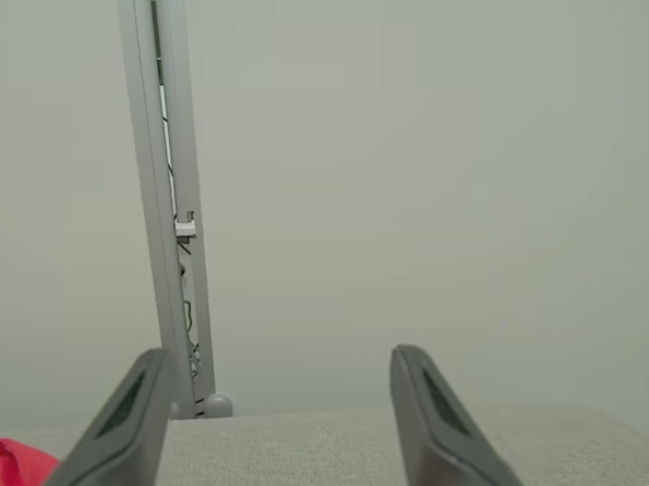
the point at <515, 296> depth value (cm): 74.6
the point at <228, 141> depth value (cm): 67.1
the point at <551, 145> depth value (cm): 70.8
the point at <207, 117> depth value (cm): 66.4
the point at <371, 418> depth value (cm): 44.9
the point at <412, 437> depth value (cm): 8.7
